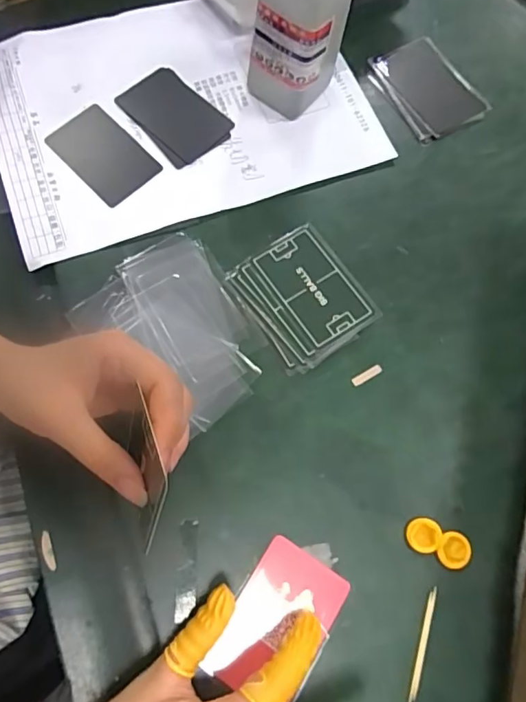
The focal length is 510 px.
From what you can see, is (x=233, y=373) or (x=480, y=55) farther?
(x=480, y=55)

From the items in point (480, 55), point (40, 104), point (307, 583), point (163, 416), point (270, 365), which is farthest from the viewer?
point (480, 55)

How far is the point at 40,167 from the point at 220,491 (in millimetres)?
276

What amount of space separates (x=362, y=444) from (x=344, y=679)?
138 mm

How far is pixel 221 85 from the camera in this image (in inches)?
16.28

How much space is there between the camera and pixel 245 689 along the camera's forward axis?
264 mm

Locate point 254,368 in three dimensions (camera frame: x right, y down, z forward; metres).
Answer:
(-0.008, 0.013, 0.347)

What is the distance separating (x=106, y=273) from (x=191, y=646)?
0.243 m

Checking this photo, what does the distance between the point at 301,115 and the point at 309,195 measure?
0.241ft

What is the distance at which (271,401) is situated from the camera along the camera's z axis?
1.124 ft

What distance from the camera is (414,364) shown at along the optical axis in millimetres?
362

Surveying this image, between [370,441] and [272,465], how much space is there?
0.067m

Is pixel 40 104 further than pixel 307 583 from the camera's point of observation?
Yes

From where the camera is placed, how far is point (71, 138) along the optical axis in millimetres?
388

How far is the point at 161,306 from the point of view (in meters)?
0.351

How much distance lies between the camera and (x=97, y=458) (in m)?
0.243

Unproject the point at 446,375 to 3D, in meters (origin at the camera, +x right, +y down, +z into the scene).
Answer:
(0.123, 0.017, 0.362)

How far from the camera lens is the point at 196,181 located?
388 mm

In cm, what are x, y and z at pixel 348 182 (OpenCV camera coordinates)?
(6.3, -12.9, 39.8)

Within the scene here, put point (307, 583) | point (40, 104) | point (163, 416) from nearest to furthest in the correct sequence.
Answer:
point (163, 416) < point (307, 583) < point (40, 104)

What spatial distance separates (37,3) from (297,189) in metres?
0.291

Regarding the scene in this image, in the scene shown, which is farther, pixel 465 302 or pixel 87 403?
pixel 465 302

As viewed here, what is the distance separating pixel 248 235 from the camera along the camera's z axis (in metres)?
0.372
